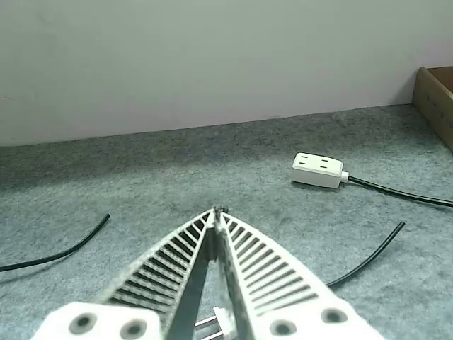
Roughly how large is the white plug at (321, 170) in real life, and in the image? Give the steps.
Actual size ≈ 5.7 cm
Endpoints: (292, 165), (348, 176)
Apparent size = √((348 − 292)² + (176 − 165)²) = 57 px
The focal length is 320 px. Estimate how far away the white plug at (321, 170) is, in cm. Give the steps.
Depth = focal length × actual size / apparent size = 320 × 5.7 / 57 = 32.0 cm
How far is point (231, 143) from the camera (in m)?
0.428
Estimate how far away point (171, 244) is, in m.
0.110
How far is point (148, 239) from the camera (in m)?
0.303
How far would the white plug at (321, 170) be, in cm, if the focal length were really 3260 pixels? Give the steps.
Depth = focal length × actual size / apparent size = 3260 × 5.7 / 57 = 326.0 cm
